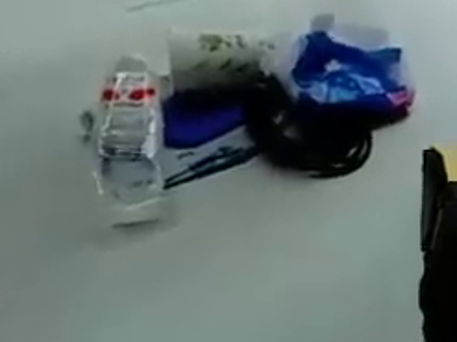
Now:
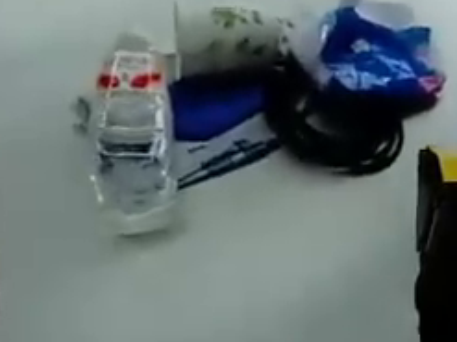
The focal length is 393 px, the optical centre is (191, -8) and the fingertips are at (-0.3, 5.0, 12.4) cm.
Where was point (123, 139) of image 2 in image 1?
[120, 143]
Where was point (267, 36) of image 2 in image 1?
[248, 57]
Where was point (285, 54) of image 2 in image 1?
[267, 73]
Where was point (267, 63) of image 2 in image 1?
[250, 81]
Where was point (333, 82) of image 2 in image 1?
[304, 97]
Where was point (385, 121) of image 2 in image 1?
[355, 131]
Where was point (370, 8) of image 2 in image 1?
[344, 32]
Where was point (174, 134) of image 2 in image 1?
[165, 141]
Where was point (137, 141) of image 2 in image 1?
[132, 144]
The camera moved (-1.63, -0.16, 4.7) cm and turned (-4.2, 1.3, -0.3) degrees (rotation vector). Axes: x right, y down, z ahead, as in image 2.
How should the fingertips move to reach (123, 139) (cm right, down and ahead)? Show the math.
Same point in image 1: (120, 143)
Lens distortion: noticeable, but triangulation still works here
With the camera's turn undone = (120, 143) rotated by (4.2, -1.3, 0.3) degrees = (112, 111)
Parallax in y = 111 − 139 = -28 px
Pixels from centre = 111 − (-8) = 119 px
Depth = (focal length × move down − pixels from centre × move ahead) ÷ parallax = (393 × (-0.16) − 119 × 4.7) ÷ (-28) = (-62.88 − 559.3) ÷ (-28) = -622.18 ÷ (-28) = 22.2 cm
Right of the camera ≈ -4.1 cm
Down from the camera ≈ 8.8 cm
Offset = (right, down, depth) − fingertips = (-4.1, 8.8, 22.2) − (-0.3, 5.0, 12.4) = (-3.8, 3.8, 9.8) cm
Would the fingertips close on that exact spot? no
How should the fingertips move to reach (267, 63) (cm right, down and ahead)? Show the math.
Same point in image 1: (250, 81)
Lens distortion: small
With the camera's turn undone = (250, 81) rotated by (4.2, -1.3, 0.3) degrees = (240, 51)
Parallax in x = 240 − 267 = -27 px
Pixels from centre = 240 − 191 = 49 px
Depth = (focal length × move right − pixels from centre × move ahead) ÷ parallax = (393 × (-1.63) − 49 × 4.7) ÷ (-27) = (-640.59 − 230.3) ÷ (-27) = -870.89 ÷ (-27) = 32.3 cm
Right of the camera ≈ 6.4 cm
Down from the camera ≈ 6.0 cm
Offset = (right, down, depth) − fingertips = (6.4, 6.0, 32.3) − (-0.3, 5.0, 12.4) = (6.7, 1.0, 19.9) cm
Would the fingertips close on that exact spot? no
